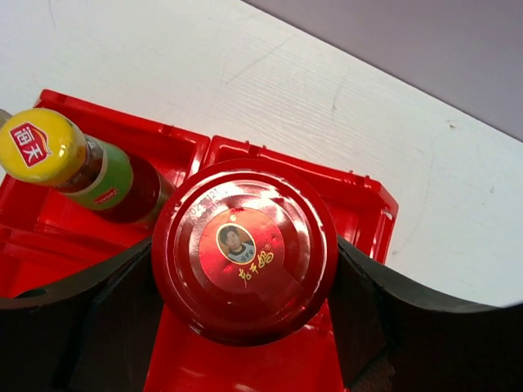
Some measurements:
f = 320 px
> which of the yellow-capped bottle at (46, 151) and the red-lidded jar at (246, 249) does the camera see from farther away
the yellow-capped bottle
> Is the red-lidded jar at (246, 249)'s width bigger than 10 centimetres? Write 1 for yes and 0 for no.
0
